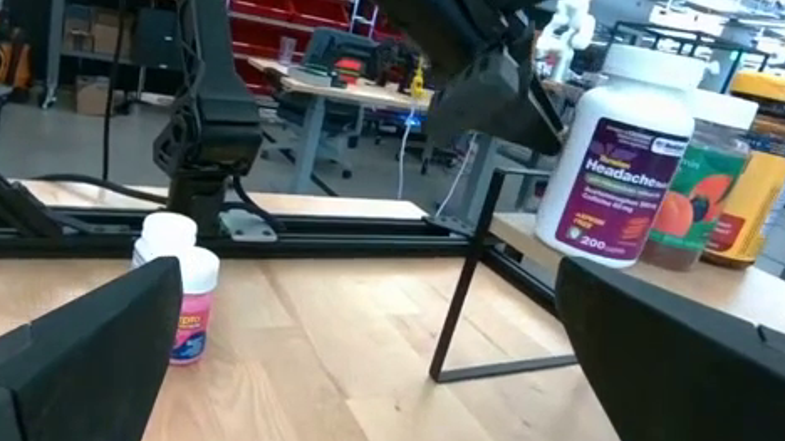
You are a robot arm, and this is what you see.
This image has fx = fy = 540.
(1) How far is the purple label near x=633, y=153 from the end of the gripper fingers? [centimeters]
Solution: Roughly 26.3 cm.
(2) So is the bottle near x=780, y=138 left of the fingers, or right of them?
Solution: Right.
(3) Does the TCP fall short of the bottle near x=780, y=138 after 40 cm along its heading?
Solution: No.
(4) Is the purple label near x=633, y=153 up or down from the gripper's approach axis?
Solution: Down.
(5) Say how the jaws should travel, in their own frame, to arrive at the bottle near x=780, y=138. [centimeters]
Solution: Right 30.1 cm, down 4.2 cm, forward 25.3 cm.
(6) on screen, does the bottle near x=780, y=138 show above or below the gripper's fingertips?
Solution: Above.
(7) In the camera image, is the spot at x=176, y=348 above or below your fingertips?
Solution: Below.
